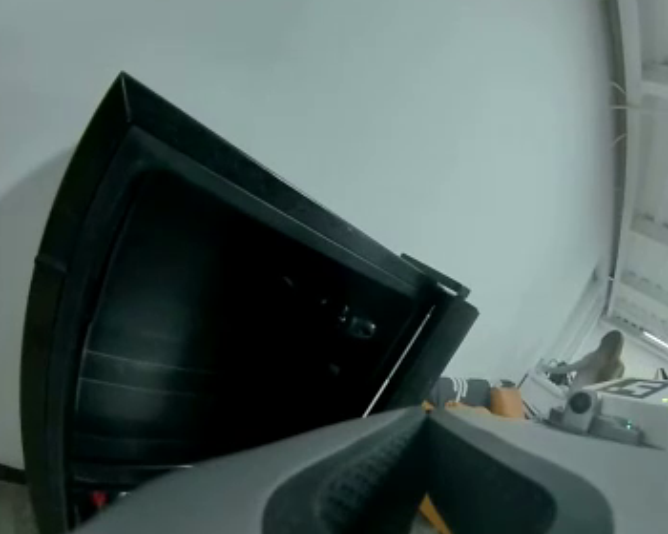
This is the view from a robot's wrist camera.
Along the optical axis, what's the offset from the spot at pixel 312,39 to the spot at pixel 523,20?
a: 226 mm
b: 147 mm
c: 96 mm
b
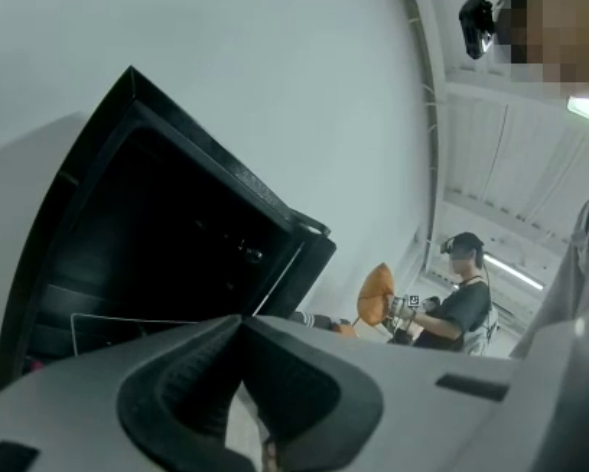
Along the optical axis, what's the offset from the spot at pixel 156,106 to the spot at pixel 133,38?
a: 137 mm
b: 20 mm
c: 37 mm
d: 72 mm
a
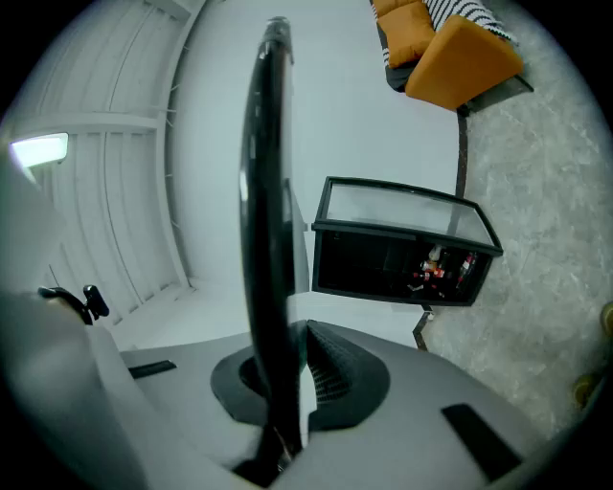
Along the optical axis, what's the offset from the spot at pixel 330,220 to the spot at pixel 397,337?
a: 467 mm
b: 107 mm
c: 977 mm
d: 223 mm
a
